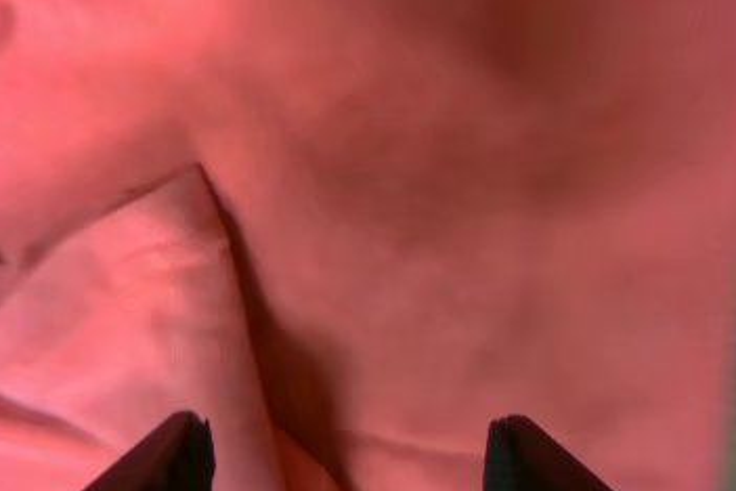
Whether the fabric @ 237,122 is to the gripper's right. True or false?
False
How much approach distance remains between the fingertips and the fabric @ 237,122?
~83 millimeters
